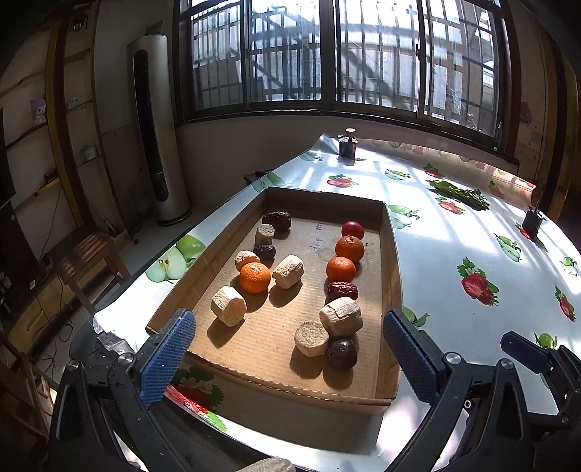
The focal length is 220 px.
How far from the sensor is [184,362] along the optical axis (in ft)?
0.544

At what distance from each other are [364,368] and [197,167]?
2035 millimetres

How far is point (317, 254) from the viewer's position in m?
0.282

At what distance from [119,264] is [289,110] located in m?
1.368

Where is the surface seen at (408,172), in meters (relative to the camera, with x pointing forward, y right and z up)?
(0.577, 0.357, 0.216)

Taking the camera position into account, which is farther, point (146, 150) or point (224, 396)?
point (146, 150)

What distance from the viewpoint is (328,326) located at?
0.173m

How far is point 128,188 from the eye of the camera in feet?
4.931

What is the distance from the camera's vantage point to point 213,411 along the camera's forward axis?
13.0cm

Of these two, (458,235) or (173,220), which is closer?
(458,235)

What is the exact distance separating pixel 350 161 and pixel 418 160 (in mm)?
251

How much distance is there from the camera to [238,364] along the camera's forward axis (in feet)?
0.554

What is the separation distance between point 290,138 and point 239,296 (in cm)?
141.3

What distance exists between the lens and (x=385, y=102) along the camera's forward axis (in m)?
1.148

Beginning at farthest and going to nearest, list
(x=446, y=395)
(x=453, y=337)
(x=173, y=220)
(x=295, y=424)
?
(x=173, y=220) > (x=453, y=337) > (x=295, y=424) > (x=446, y=395)

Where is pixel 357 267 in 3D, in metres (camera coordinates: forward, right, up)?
(0.263, 0.082, -0.028)

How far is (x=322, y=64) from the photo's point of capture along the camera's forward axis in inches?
44.06

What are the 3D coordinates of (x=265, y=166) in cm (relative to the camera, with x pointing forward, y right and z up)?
(157.6, -18.0, 58.1)

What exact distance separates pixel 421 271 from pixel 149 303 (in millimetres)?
334

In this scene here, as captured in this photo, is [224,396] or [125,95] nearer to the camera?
[224,396]

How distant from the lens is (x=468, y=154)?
959 millimetres

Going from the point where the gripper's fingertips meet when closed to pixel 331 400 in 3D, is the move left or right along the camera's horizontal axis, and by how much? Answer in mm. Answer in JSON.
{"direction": "right", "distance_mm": 26}

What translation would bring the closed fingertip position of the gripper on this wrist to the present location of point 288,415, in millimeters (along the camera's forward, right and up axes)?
(3, 0, -94)

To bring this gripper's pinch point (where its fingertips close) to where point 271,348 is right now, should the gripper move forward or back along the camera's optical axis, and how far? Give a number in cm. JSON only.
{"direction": "forward", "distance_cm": 5.1}

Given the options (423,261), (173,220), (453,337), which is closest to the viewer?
(453,337)

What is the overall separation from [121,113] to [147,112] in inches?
10.04

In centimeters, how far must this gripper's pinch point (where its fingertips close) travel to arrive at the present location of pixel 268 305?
9.6
